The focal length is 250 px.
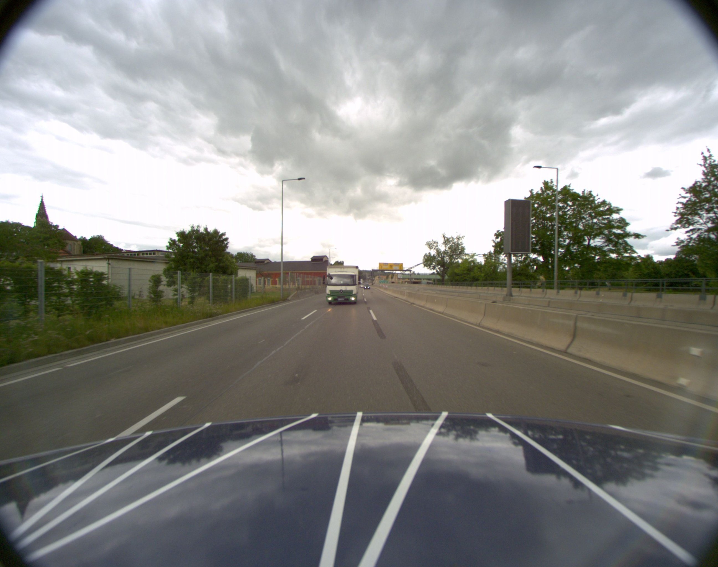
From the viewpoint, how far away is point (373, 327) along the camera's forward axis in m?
9.11

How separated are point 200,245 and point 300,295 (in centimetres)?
1112

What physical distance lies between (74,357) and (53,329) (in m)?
1.25

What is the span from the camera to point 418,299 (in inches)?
701

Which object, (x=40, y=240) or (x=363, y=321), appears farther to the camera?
(x=40, y=240)

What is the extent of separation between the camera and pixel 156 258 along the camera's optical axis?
30.5m

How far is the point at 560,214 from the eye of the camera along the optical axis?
24.8m

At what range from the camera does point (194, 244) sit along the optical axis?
26.0 metres

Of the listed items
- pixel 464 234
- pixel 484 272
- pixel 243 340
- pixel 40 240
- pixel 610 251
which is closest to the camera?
pixel 243 340

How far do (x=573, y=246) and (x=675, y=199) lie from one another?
29.5 feet

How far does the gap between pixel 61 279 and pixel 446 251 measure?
7329 centimetres

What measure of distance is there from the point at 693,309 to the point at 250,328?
20758 millimetres

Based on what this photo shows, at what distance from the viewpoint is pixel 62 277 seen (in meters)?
8.13

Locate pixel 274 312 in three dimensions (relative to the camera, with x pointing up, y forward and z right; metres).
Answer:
(-1.58, 15.06, -5.11)

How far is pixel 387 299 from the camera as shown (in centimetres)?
2344

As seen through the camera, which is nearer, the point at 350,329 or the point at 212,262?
the point at 350,329

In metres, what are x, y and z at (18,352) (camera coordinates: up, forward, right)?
(-1.36, 5.15, -6.98)

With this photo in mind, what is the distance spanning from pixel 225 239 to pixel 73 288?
1959 cm

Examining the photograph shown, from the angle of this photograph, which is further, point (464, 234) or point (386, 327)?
point (464, 234)

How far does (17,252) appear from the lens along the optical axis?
14.7m

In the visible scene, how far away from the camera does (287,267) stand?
75139 mm

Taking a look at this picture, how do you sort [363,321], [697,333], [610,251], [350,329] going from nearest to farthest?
[697,333] < [350,329] < [363,321] < [610,251]

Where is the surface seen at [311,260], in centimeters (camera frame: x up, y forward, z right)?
(784, 7841, -1516)
